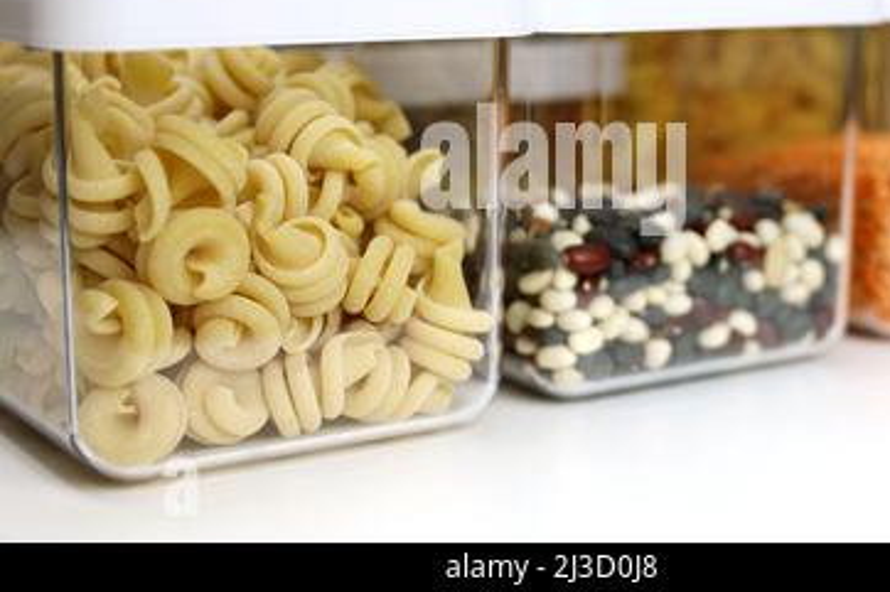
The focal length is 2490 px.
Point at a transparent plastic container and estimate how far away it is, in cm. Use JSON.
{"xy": [679, 170], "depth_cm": 64.5}
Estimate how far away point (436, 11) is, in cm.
56.5
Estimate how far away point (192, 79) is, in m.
0.572
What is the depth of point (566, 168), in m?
0.619
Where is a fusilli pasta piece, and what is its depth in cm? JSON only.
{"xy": [242, 325], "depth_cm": 55.6}
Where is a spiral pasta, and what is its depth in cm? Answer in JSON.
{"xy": [446, 323], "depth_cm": 58.5}
